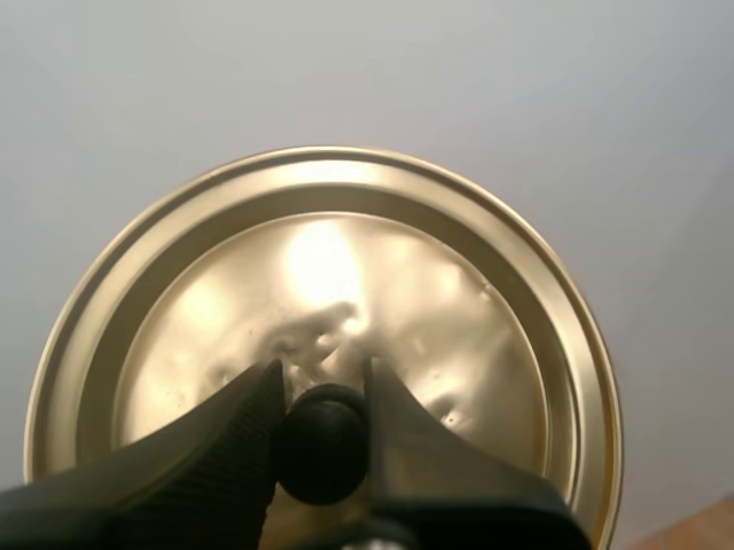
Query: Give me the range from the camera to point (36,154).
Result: From the lens, point (36,154) is about 0.323 m away.
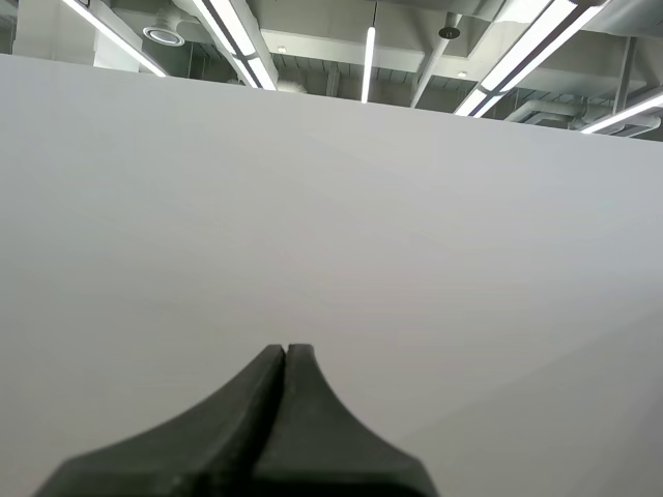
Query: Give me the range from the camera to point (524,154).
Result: From the lens, point (524,154) is about 0.466 m away.
